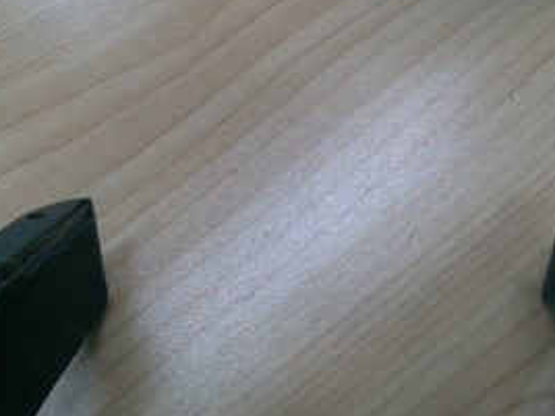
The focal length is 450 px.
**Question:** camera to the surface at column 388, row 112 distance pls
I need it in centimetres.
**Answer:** Roughly 12cm

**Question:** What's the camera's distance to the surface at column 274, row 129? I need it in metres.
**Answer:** Roughly 0.12m

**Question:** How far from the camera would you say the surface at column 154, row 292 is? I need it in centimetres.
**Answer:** Roughly 10cm

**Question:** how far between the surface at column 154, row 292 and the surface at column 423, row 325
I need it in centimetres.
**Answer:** Roughly 6cm

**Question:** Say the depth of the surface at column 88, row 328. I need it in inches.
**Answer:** Roughly 3in

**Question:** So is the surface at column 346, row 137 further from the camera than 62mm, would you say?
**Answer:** Yes

